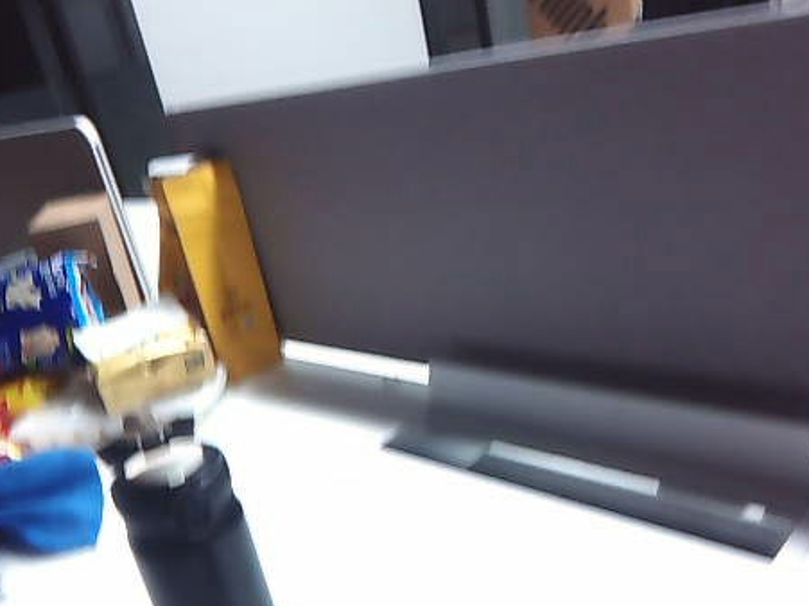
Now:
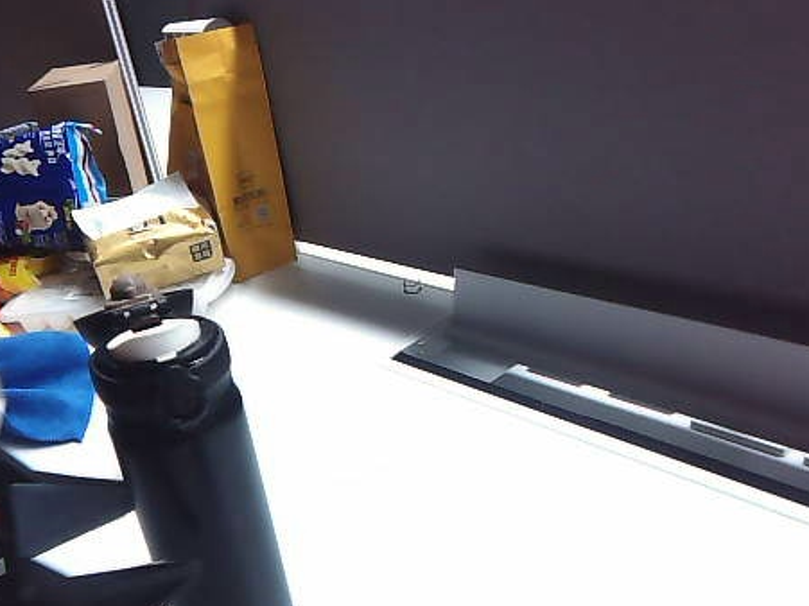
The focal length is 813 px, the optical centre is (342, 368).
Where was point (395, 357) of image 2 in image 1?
[382, 448]
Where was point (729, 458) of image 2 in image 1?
[689, 517]
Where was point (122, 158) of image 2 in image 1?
[116, 283]
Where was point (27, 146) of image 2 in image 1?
[29, 282]
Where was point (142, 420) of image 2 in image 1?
[157, 536]
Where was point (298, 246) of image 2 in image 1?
[284, 351]
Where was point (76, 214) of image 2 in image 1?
[77, 339]
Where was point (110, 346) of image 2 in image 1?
[127, 477]
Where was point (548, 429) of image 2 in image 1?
[523, 506]
